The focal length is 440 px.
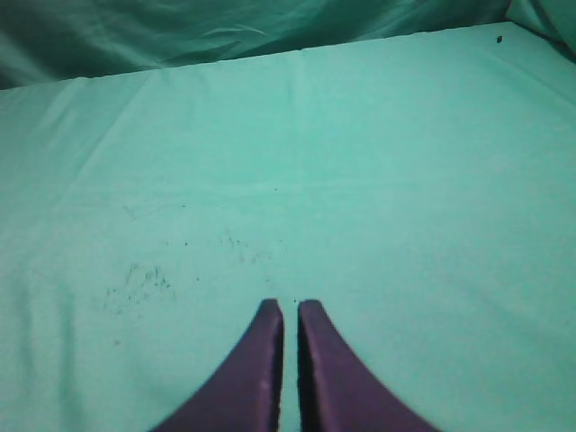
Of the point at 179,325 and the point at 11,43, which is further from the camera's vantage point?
the point at 11,43

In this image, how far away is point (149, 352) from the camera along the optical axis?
28.3 cm

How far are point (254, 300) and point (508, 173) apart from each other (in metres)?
0.229

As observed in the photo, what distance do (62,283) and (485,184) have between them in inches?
13.50

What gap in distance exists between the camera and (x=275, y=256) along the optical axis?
1.092ft

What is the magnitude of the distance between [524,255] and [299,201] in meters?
0.173

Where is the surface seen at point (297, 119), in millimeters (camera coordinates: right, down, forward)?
(8, -91, 495)

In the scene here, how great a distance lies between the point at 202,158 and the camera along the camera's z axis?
46.3 centimetres

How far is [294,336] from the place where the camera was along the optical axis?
27.4cm

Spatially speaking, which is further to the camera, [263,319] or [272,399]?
[263,319]

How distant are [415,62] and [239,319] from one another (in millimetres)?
413

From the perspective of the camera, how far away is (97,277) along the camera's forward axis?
0.346 meters

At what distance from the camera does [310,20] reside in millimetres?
680

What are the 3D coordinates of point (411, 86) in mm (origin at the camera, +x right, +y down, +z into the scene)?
(140, -130, 508)

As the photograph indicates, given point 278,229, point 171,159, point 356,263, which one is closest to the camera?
point 356,263

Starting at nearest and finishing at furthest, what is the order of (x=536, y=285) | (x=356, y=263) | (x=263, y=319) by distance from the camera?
(x=263, y=319)
(x=536, y=285)
(x=356, y=263)

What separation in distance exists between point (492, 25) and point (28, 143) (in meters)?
0.633

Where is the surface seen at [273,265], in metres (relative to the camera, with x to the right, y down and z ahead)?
(-0.012, 0.049, 0.325)

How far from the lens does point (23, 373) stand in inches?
11.22

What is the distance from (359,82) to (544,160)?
242 millimetres

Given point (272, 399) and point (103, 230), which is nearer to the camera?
point (272, 399)

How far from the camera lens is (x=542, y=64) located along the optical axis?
498mm

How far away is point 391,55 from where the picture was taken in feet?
1.930
